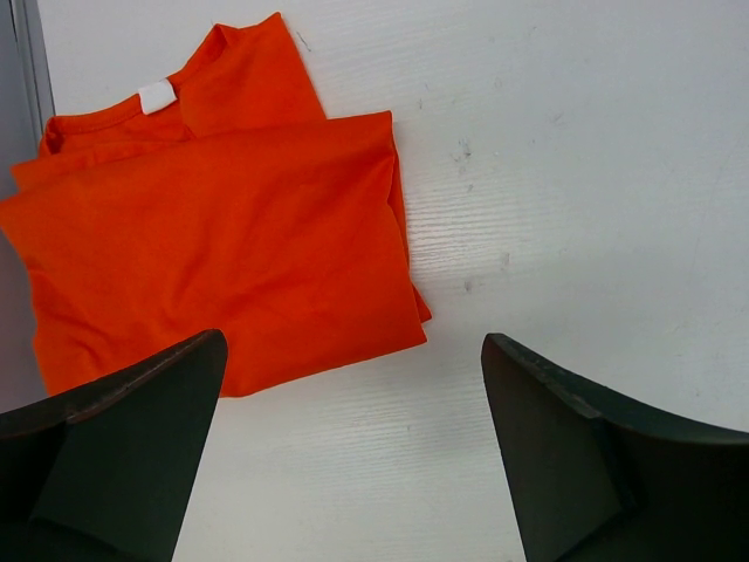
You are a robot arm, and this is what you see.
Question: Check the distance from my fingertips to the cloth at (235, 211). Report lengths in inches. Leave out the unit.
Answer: 6.6

